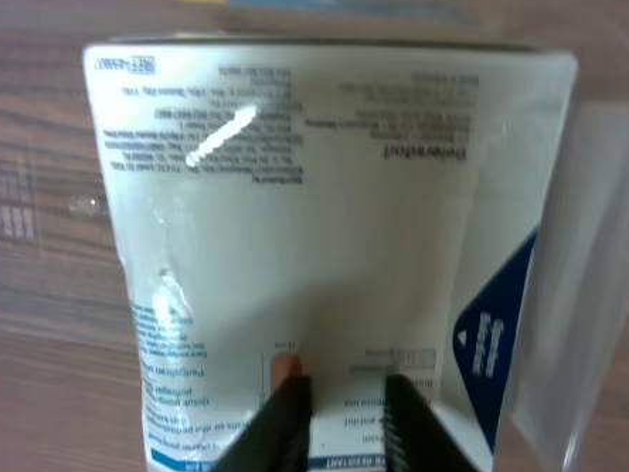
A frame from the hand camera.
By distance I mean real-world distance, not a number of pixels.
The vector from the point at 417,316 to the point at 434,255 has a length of 13 millimeters.
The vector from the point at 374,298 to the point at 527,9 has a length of 109 millimeters.
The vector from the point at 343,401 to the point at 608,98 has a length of 125 millimeters.
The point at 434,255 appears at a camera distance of 87 millimeters.
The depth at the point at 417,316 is 91 millimeters.
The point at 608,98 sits 139 millimeters from the camera.
